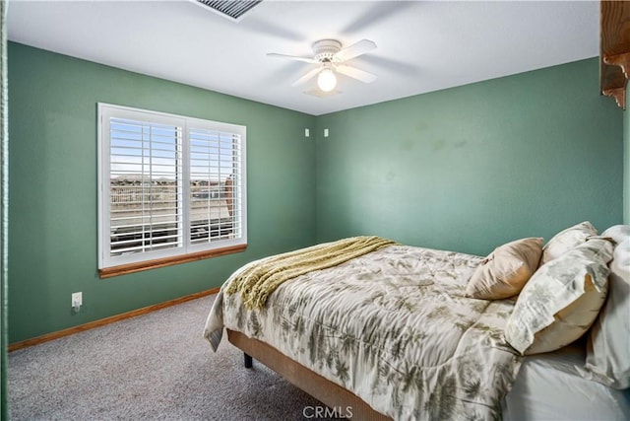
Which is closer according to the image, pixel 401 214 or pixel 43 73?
pixel 43 73

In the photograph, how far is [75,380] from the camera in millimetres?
2176

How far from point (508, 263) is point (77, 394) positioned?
2.73m

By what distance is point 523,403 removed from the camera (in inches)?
44.1

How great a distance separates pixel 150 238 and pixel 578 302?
3506mm

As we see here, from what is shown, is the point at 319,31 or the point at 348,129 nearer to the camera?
the point at 319,31

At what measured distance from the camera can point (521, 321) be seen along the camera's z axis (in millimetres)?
1194

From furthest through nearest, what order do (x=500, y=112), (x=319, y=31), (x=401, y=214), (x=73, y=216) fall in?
1. (x=401, y=214)
2. (x=500, y=112)
3. (x=73, y=216)
4. (x=319, y=31)

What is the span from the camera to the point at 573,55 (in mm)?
2869

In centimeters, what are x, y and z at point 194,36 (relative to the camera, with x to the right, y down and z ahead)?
(-96, -137, 247)

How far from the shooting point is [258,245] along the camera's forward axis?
14.7ft

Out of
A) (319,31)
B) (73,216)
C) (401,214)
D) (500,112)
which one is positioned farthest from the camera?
(401,214)

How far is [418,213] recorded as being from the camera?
4152 mm

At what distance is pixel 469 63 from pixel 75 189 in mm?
3931

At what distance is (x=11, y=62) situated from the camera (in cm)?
254

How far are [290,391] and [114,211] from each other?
2.43 meters

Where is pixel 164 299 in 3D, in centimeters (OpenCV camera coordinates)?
(-170, 100, 353)

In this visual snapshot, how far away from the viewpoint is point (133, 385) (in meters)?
2.12

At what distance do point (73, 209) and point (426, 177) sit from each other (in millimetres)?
3902

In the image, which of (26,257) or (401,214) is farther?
(401,214)

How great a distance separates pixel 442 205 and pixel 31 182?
13.9 ft

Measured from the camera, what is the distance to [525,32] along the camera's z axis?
95.3 inches

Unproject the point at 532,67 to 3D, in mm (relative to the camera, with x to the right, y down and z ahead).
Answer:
(2188, -1439, 3146)
